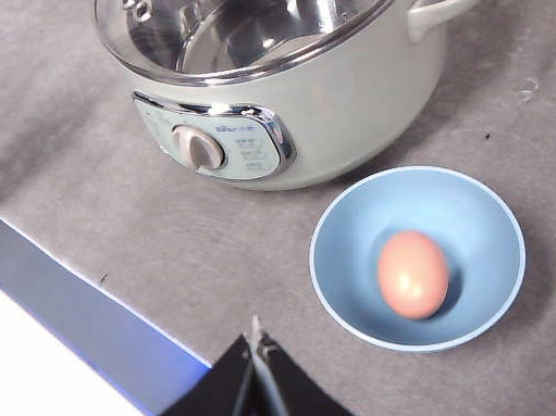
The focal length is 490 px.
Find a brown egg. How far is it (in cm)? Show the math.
Location: (412, 274)
Edges: (413, 230), (413, 319)
Apparent span = 319 - 230 = 89 px
Actual span ~ 5.7 cm
Depth = focal length * actual span / apparent span = 490 * 5.7 / 89 = 31.4 cm
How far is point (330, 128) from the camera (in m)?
0.322
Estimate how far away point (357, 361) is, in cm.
32.7
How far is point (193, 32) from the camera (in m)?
0.412
